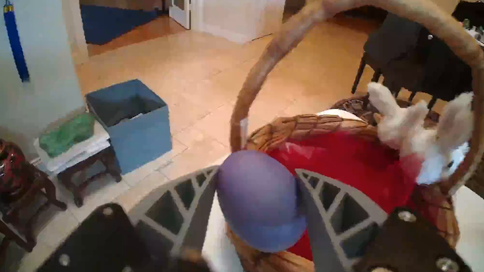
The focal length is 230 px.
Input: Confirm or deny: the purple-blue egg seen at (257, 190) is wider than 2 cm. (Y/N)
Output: Y
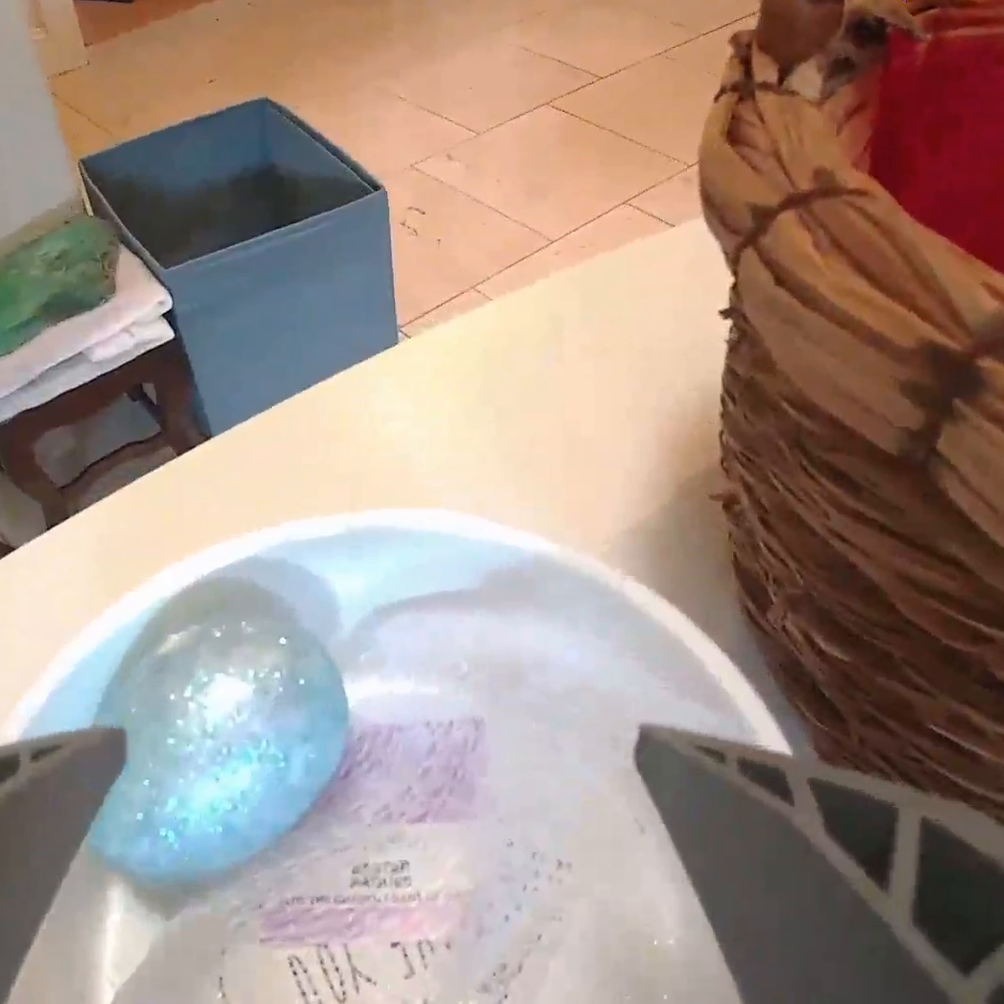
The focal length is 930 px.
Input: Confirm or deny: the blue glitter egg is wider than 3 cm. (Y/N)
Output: Y
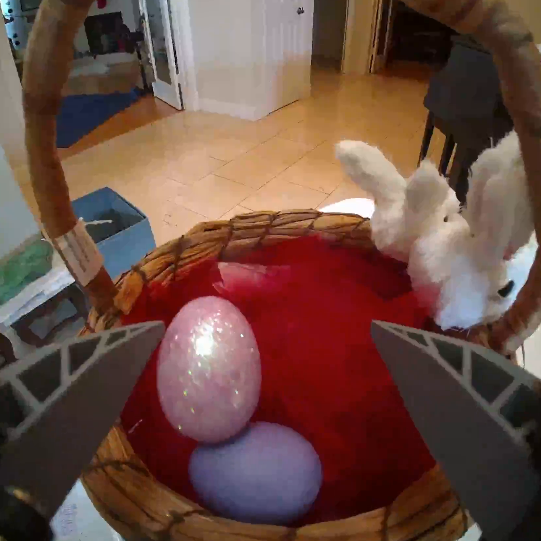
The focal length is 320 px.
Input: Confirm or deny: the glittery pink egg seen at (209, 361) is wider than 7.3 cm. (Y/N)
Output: N
